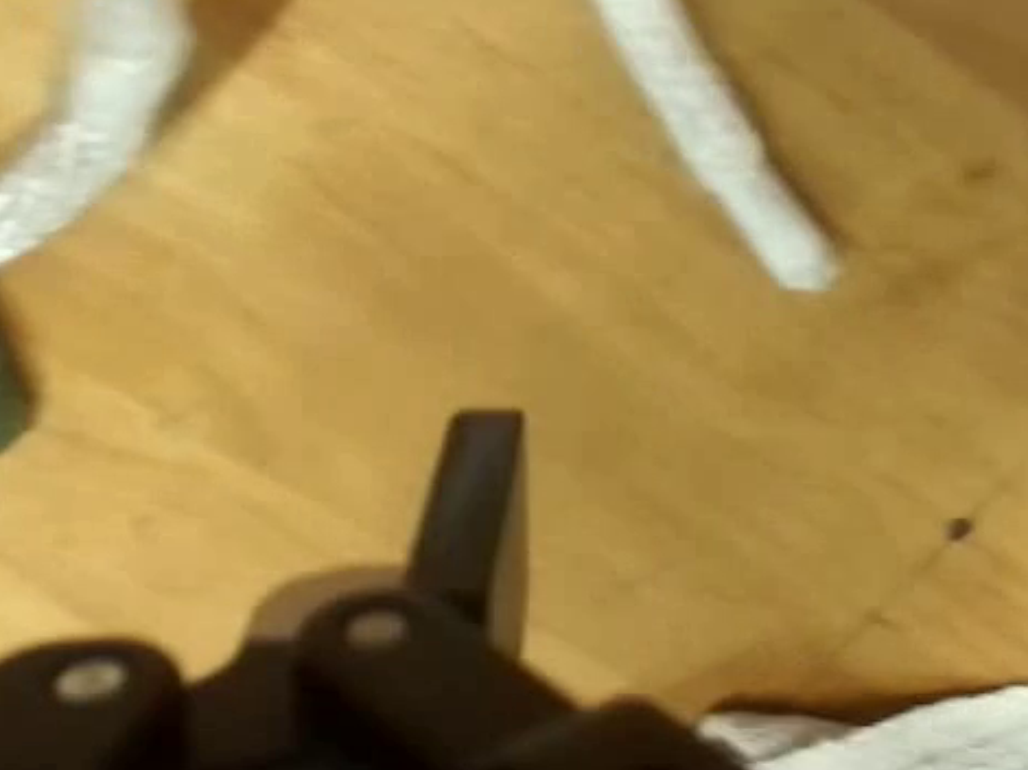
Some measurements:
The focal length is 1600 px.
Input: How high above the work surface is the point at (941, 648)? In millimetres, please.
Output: 0
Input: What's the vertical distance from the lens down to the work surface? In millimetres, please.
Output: 272
